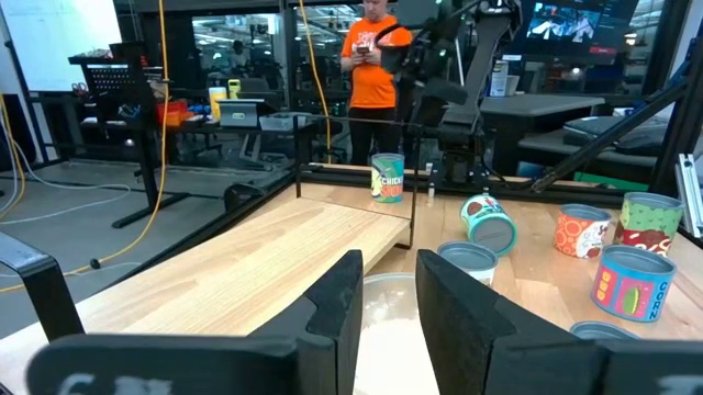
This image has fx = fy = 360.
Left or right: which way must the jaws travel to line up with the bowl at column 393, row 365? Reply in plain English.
To reach the bowl at column 393, row 365, the hand has to go right.
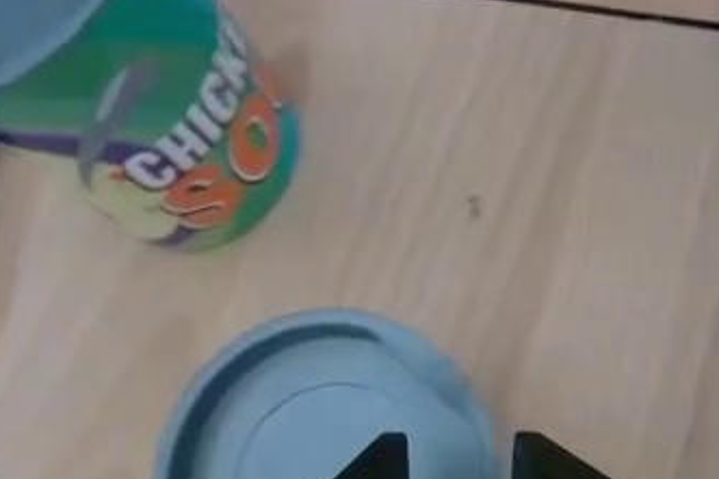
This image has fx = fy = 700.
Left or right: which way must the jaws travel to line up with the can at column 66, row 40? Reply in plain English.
To reach the can at column 66, row 40, the hand has to go left.
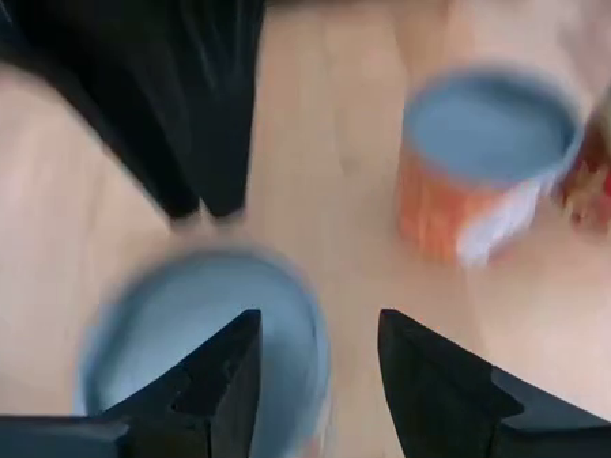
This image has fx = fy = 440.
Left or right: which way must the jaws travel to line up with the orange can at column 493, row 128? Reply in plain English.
To reach the orange can at column 493, row 128, the hand has to go right.
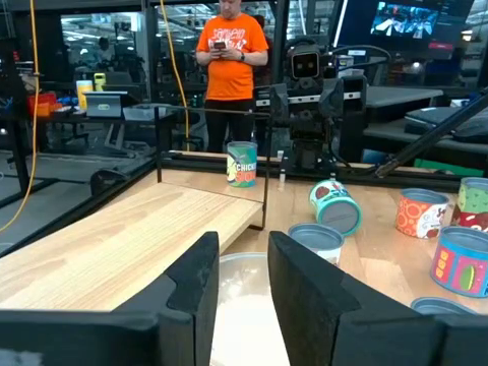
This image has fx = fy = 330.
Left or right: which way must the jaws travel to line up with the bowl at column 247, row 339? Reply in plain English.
To reach the bowl at column 247, row 339, the hand has to go right.
